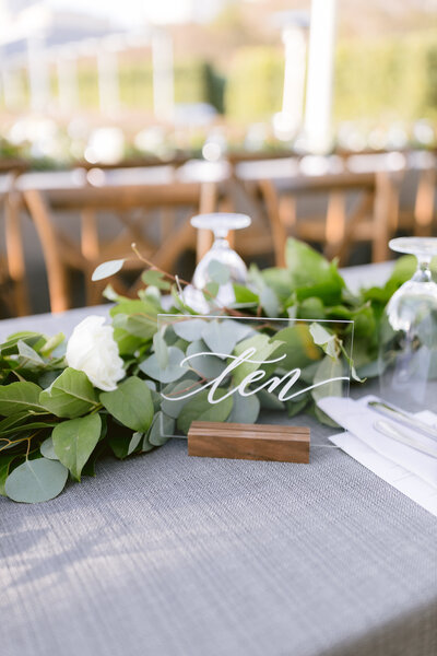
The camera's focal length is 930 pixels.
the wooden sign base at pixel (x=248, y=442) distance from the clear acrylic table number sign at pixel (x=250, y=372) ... 0.071m
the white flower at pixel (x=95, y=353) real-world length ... 0.073m
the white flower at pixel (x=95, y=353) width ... 0.051m
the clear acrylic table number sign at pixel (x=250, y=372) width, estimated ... 0.199m
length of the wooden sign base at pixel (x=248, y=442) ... 0.120m
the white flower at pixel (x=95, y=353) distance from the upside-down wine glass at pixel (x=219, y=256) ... 0.303m
